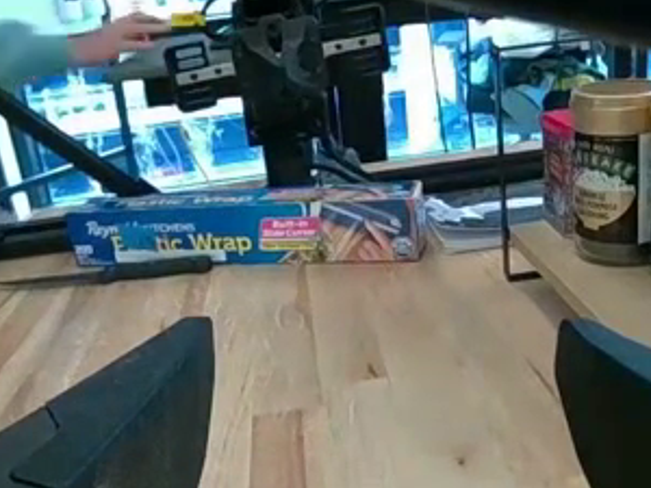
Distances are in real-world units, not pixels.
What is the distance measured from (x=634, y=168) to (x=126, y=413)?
41.0 cm

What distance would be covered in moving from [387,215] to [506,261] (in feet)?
0.355

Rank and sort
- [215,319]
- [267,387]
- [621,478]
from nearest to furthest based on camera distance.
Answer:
[621,478]
[267,387]
[215,319]

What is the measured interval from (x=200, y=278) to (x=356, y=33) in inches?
10.12

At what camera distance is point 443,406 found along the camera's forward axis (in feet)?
1.360

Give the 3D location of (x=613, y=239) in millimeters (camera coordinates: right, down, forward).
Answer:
(184, -3, 447)

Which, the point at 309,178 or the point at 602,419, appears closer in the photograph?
the point at 602,419

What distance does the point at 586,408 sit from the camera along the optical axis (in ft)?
0.314

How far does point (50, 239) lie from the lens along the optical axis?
757mm

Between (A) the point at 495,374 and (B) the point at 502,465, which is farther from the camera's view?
(A) the point at 495,374

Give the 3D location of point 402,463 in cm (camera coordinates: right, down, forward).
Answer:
(4.1, 11.5, 37.2)

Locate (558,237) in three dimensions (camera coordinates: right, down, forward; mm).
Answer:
(170, -5, 511)

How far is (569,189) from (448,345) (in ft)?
0.462

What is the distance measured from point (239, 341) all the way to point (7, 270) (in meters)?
0.342

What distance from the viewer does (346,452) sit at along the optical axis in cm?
38.7

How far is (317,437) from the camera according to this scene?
0.403 meters

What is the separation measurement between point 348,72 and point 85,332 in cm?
30.6

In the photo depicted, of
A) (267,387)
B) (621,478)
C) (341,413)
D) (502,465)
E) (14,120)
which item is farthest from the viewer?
(14,120)

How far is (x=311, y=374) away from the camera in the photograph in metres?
0.466

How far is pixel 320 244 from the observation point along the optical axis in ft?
2.091

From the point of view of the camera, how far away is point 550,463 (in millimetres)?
358

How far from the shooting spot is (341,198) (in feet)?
2.022
